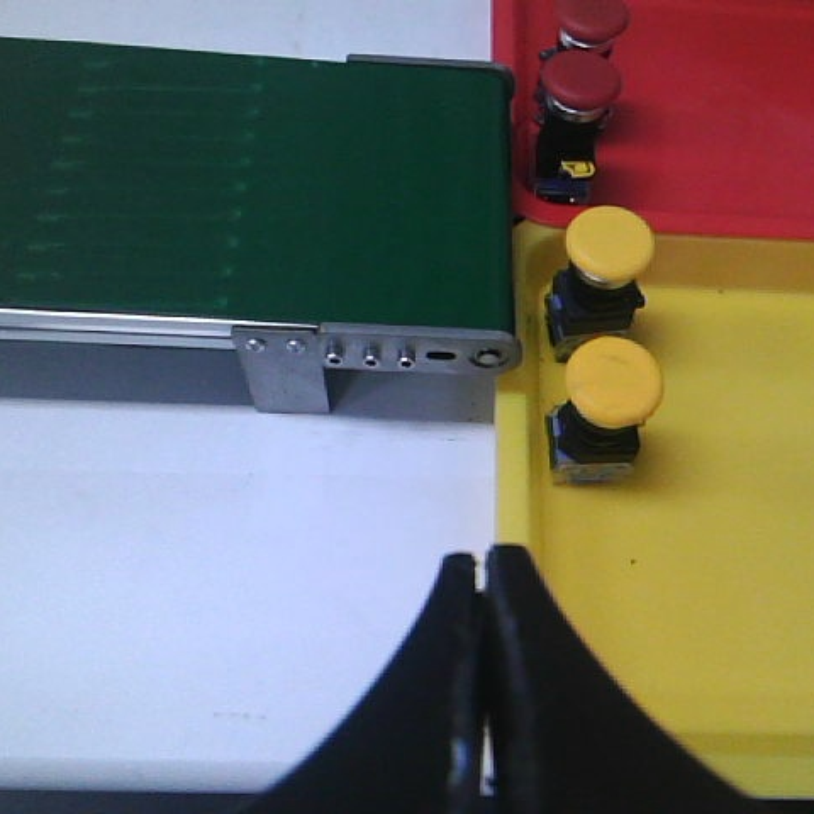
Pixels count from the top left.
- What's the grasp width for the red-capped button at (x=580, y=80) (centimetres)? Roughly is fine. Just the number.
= 4
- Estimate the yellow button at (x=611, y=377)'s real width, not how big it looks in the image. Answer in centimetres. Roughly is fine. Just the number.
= 4
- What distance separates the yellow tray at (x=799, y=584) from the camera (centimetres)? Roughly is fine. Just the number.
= 36
